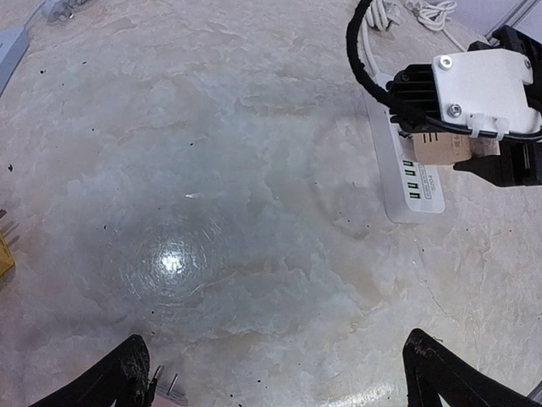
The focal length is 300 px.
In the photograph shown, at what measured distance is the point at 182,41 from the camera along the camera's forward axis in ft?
0.908

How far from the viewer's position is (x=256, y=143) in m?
0.252

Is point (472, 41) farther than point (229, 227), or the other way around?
point (472, 41)

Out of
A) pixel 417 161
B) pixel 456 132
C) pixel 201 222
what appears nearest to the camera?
pixel 456 132

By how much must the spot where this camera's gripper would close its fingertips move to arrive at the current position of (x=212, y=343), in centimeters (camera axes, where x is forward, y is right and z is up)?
(9.5, -4.2, -4.6)

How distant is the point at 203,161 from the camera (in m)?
0.235

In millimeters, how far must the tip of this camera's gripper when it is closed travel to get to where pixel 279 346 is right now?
116

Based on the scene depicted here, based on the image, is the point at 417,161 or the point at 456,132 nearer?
the point at 456,132

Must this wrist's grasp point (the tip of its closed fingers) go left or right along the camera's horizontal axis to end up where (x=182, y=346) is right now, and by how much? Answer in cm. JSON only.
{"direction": "left", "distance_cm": 6.2}

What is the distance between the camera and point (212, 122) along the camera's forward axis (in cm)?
25.0

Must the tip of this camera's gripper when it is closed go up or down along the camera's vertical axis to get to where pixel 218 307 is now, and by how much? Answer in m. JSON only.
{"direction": "down", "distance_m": 0.021}

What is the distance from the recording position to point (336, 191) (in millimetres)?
255

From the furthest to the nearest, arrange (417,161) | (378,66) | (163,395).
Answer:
1. (378,66)
2. (417,161)
3. (163,395)

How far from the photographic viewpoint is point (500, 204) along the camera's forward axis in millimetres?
317

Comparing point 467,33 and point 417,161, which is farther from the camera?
point 467,33

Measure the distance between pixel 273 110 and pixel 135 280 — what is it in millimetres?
188

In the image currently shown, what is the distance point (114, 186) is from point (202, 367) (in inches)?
5.83

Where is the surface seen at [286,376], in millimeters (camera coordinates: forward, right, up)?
(192, 11, -124)

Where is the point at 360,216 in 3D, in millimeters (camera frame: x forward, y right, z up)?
(252, 77, -11)

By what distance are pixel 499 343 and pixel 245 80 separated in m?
0.399

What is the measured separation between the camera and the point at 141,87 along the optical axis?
0.805ft

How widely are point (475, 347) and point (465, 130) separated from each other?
0.808ft

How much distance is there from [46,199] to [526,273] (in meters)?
0.537

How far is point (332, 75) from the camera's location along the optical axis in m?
0.309

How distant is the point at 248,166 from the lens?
0.797 ft

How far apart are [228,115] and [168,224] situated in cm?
11.0

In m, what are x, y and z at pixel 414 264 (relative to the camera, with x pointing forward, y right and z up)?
(0.250, 0.131, -0.056)
